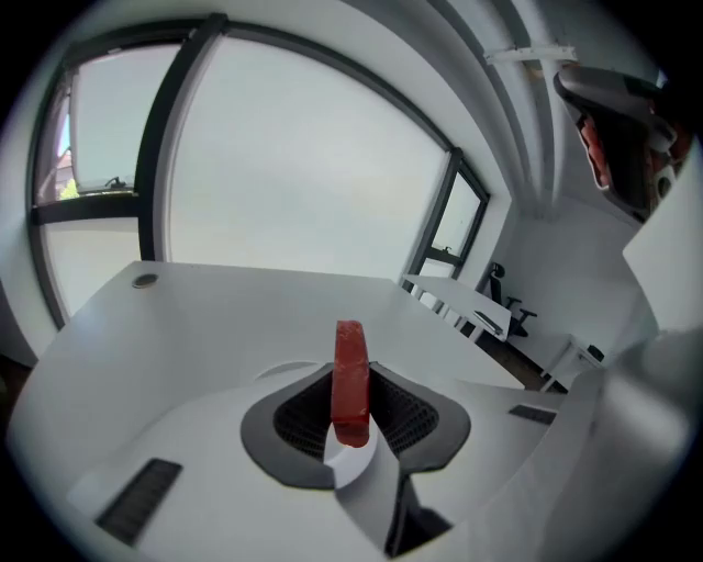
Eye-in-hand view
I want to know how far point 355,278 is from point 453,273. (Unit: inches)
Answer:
Approx. 70.2 in.
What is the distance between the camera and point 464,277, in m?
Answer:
Approx. 1.776 m.
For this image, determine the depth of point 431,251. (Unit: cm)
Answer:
Approx. 134.6 cm.
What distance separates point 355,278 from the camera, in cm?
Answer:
Approx. 61.3 cm.
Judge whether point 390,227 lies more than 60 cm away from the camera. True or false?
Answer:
True.
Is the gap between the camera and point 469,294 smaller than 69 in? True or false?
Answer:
True.
